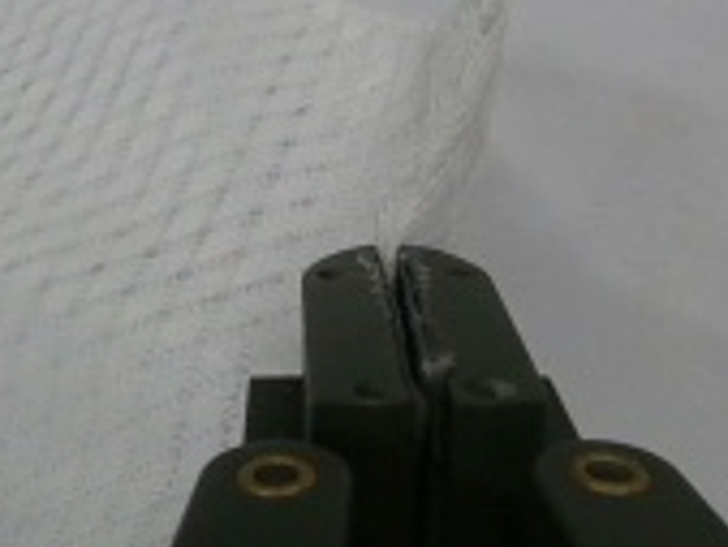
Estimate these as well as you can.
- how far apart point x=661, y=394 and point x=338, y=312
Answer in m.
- 0.059 metres
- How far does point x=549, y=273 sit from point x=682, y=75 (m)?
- 0.043 metres
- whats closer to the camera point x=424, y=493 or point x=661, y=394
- Point x=424, y=493
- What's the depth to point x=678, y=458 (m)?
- 0.127 metres
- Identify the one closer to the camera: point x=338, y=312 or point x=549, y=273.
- Point x=338, y=312
